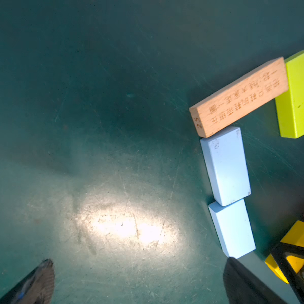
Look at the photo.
Q: how far forward must the claw go to be level with the tan block near (240, 96)
A. 1.7 inches
B. 2.9 inches
C. 1.0 inches
A: B. 2.9 inches
Q: Give the end-effector-frame move to the lime block near (301, 91), all three parts.
A. 5.1 inches right, 2.8 inches up, 3.2 inches forward
B. 5.1 inches left, 2.8 inches up, 3.2 inches forward
C. 5.1 inches left, 2.8 inches down, 3.2 inches forward
D. 5.1 inches right, 2.8 inches down, 3.2 inches forward
A: A. 5.1 inches right, 2.8 inches up, 3.2 inches forward
Q: What is the lateral distance, with direction, from the gripper tips to the tan block near (240, 96)?
A. 3.0 inches right
B. 3.0 inches left
A: A. 3.0 inches right
